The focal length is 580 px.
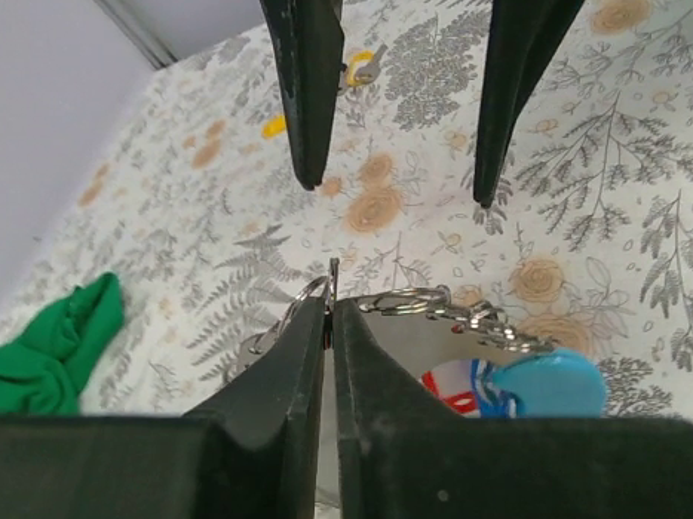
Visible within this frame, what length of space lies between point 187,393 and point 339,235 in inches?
6.01

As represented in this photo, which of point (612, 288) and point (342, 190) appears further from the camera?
point (342, 190)

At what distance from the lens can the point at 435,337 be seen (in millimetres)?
156

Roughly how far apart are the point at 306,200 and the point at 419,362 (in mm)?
315

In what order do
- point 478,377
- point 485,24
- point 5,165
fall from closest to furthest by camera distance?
point 478,377
point 485,24
point 5,165

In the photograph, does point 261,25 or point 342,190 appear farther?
point 261,25

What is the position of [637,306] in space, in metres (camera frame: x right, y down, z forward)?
(0.137, 0.022, 0.273)

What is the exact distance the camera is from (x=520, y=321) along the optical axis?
11.86 inches

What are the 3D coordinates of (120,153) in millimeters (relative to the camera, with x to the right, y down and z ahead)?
(-290, -137, 733)

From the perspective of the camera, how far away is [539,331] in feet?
0.959

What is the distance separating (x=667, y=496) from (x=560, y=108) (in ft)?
1.243

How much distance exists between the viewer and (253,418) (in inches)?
2.96

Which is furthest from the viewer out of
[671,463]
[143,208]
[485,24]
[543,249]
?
[143,208]

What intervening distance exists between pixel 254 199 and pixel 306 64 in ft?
1.191

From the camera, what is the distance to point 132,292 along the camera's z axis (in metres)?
0.519

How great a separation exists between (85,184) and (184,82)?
7.37 inches

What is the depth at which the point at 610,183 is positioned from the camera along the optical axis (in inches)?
12.61

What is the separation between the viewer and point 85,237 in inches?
25.20

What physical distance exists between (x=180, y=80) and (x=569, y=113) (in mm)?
573

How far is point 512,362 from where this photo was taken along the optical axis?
0.545 ft

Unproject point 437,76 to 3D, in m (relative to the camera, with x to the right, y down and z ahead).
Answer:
(0.074, -0.151, 0.468)

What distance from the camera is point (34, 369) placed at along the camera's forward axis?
456 millimetres

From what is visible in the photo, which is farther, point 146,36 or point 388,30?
point 146,36
